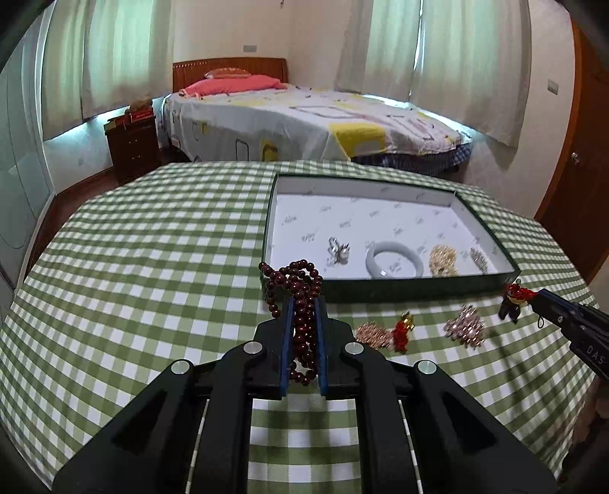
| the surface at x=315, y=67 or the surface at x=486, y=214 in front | the surface at x=486, y=214 |
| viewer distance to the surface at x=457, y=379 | 15.2 cm |
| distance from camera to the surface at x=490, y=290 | 23.3 cm |
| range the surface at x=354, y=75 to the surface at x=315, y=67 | 64.1 cm |
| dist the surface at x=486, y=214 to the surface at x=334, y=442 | 50.6 cm |
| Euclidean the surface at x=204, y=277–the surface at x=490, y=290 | 34.9 cm |
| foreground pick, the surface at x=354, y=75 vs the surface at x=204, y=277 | the surface at x=204, y=277 |
